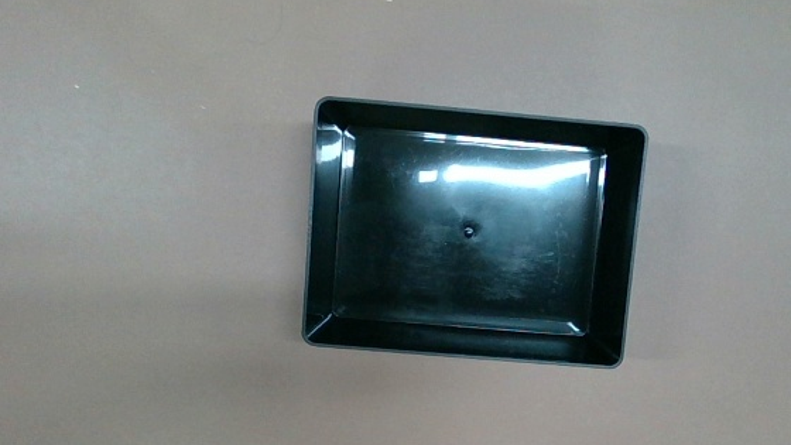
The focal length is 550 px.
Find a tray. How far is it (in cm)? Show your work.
Position in the image: (472, 232)
Edge pixels: (310, 219), (632, 249)
Apparent size = √((632 − 310)² + (249 − 219)²) = 323 px
Physical size ≈ 33.9 cm
Depth = focal length × physical size / apparent size = 550 × 33.9 / 323 = 57.7 cm
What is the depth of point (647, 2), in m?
0.614
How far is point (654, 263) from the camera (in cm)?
64.5
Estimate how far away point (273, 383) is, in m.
0.652
